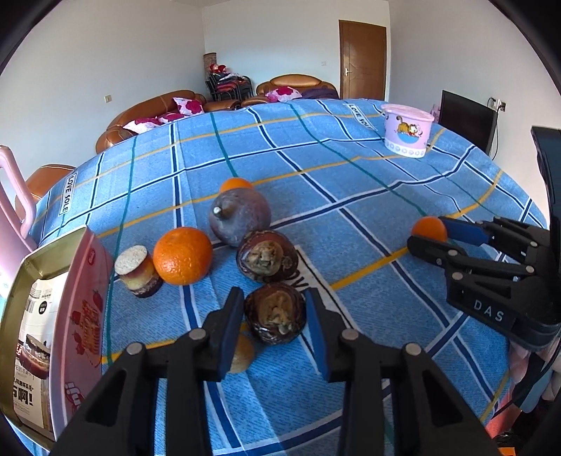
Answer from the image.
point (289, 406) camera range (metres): 0.088
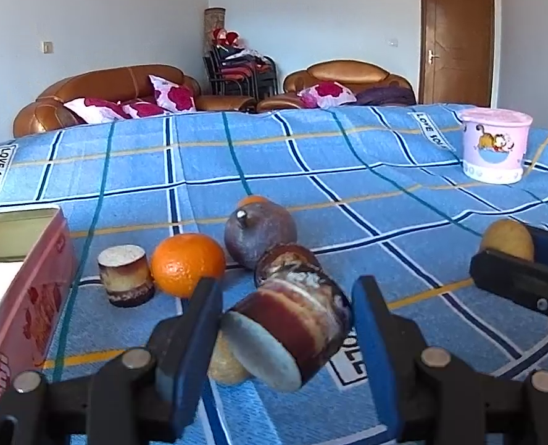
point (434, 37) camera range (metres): 3.585
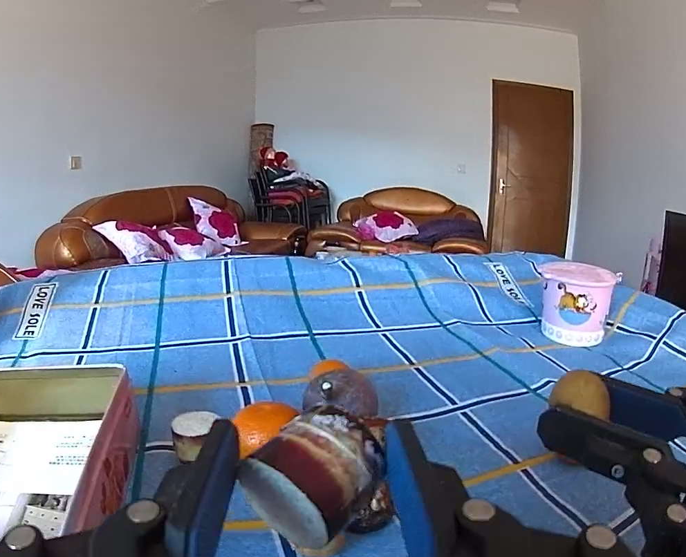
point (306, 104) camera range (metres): 4.371
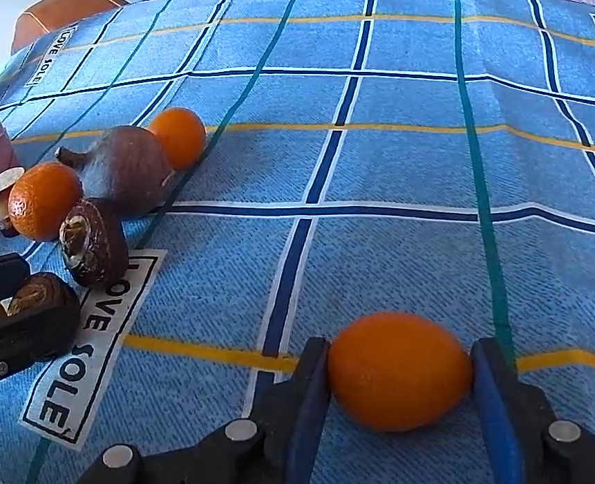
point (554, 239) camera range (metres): 0.154
